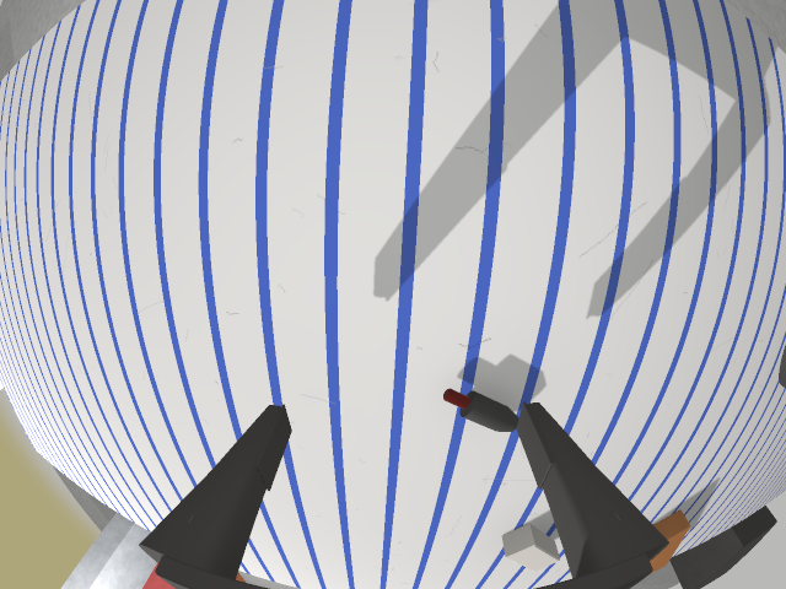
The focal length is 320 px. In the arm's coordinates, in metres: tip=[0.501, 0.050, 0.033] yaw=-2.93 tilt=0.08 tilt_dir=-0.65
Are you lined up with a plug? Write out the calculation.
Plug: pixel (483, 410)
Going straight down, the gripper lands at: (407, 383)
Error right in the picture: about 0.031 m
Error up in the picture: about -0.006 m
Picture right, in the arm's axes = (cos(yaw), sin(yaw)) = (cos(-2.93), sin(-2.93)) = (-0.978, -0.210)
Picture up, in the arm's axes = (-sin(yaw), cos(yaw)) = (0.210, -0.978)
Move = error right * picture right + error up * picture up = 0.031 * (-0.978, -0.210) + (-0.006) * (0.210, -0.978) = (-0.032, -0.001) m
Target = tip + move = (0.501, 0.050) + (-0.032, -0.001) = (0.469, 0.049) m
Distance to move = sqrt((-0.032)^2 + (-0.001)^2) = 0.032 m
Lined up (within 0.02 m)? 0.032 >= 0.02, so no
